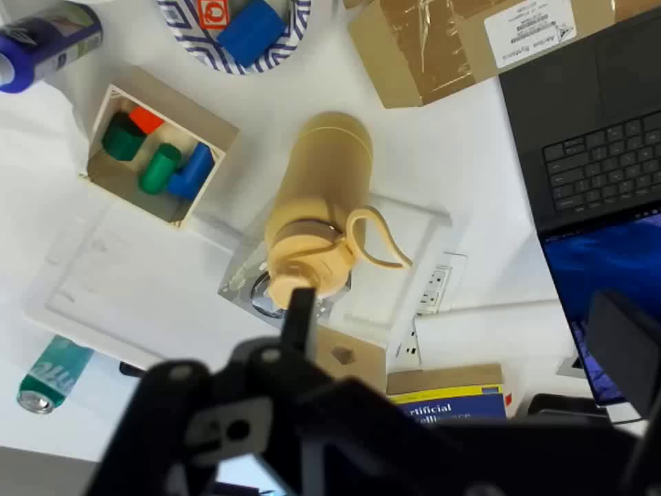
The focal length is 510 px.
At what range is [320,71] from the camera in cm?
55.2

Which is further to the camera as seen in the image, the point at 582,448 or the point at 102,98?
the point at 102,98

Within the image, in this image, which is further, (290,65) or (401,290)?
(401,290)

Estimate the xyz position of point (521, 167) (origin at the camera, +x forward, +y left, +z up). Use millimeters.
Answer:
(585, -225, 95)

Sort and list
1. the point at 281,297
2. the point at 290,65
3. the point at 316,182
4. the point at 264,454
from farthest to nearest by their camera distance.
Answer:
the point at 290,65 → the point at 316,182 → the point at 281,297 → the point at 264,454

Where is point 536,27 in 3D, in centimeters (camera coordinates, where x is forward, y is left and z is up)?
(47.8, -19.8, 21.3)

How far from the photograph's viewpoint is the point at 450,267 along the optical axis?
0.686 m

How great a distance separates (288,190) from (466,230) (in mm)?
285

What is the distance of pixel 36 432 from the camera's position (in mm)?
1044

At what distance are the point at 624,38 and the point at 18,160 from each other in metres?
0.714

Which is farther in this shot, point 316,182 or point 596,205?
point 596,205

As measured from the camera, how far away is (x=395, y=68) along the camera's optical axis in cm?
50.9

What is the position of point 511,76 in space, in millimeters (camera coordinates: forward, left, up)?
(525, -192, 182)

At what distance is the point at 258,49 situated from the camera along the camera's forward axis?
0.523 meters

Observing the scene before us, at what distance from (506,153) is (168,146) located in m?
0.404

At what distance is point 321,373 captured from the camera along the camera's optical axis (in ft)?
0.352

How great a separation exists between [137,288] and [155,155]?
0.603ft

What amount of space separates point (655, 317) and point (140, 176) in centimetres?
65.1

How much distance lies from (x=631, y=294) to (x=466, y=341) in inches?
9.91

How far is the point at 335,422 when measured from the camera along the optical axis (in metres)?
0.087

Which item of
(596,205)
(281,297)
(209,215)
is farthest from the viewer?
(209,215)

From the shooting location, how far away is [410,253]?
25.95 inches

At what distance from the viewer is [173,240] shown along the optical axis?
0.693m
